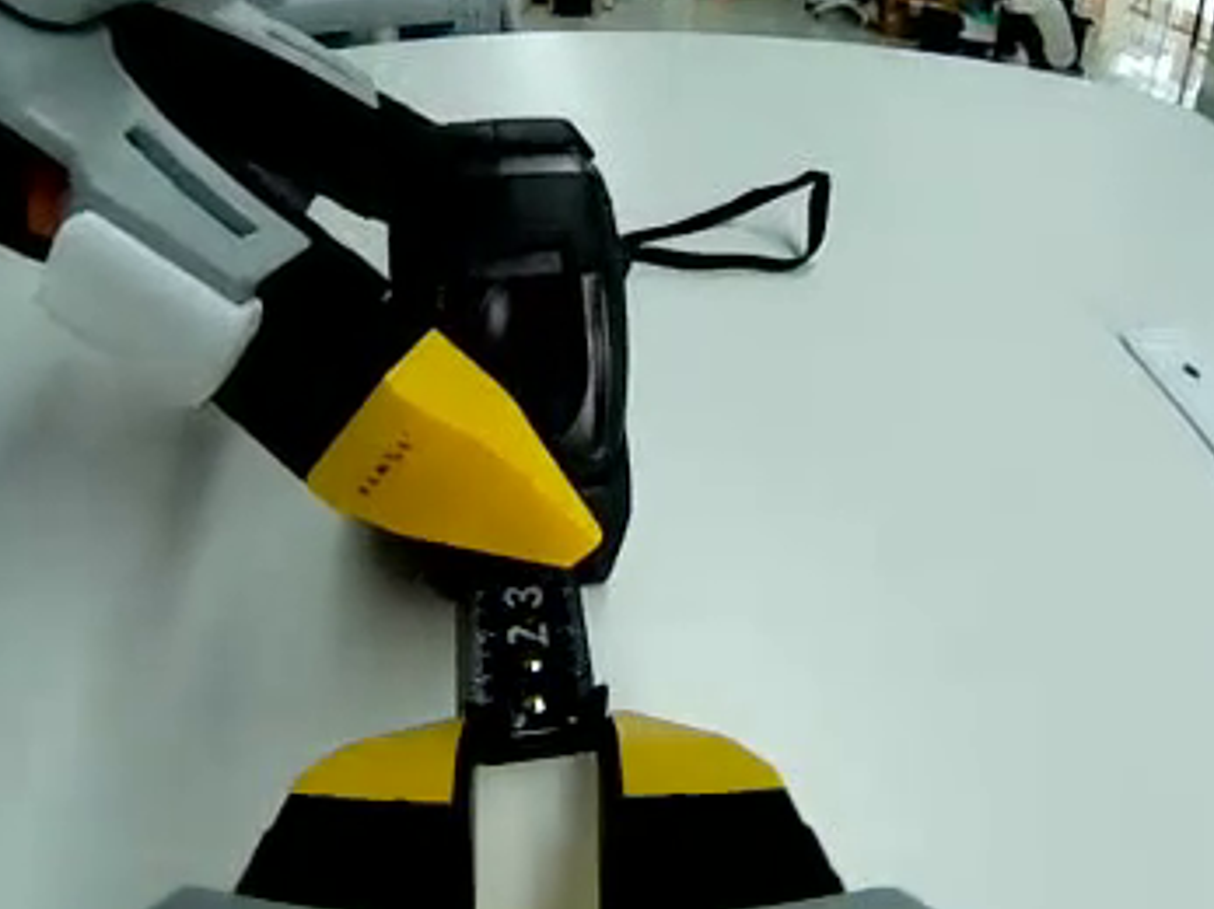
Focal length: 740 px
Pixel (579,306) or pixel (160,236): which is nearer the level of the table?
pixel (579,306)
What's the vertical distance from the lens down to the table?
13.6 centimetres
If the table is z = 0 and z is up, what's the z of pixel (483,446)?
5.9 centimetres
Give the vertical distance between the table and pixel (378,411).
6.6 centimetres
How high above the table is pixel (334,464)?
5.8 centimetres
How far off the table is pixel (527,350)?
5.9 centimetres
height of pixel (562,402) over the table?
5.0 centimetres
